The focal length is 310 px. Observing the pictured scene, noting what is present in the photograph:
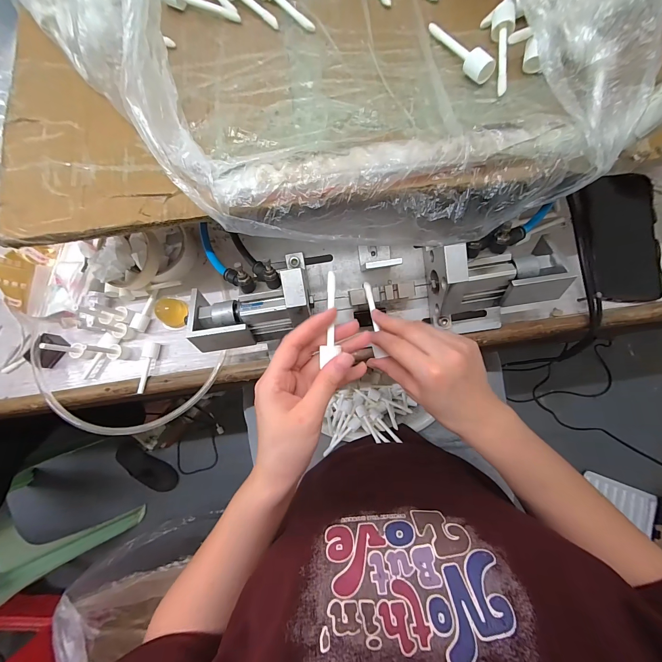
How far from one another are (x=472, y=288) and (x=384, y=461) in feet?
0.89

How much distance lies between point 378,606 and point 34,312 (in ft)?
1.62

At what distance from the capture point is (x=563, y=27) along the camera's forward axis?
0.23 meters

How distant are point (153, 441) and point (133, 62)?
1.04 meters

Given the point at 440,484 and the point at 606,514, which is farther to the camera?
the point at 440,484

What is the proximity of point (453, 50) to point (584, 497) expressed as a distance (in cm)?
41.6

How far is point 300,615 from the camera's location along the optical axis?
7.23 inches

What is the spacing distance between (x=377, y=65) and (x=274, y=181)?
154 millimetres

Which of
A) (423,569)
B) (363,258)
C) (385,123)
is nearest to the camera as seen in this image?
(423,569)

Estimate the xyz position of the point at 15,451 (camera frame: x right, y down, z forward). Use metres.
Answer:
(-0.649, 0.247, 0.631)

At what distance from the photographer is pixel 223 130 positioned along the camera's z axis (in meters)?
0.28

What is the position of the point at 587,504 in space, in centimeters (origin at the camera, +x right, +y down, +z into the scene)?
(22.3, 15.1, 26.7)

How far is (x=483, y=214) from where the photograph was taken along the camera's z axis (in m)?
0.25

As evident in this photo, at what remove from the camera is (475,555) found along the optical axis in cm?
20.2

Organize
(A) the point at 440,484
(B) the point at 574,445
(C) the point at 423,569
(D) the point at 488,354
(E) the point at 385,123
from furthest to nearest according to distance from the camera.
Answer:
(B) the point at 574,445, (D) the point at 488,354, (A) the point at 440,484, (E) the point at 385,123, (C) the point at 423,569

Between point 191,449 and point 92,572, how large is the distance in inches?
17.38

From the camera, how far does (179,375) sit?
1.256 feet

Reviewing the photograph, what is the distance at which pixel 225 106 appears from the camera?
0.929ft

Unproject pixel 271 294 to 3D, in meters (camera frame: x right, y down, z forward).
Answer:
(-0.059, -0.036, 0.304)

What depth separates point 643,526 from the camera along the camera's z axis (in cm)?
100.5

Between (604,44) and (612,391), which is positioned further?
(612,391)

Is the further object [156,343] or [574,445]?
[574,445]

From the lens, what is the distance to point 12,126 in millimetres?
295
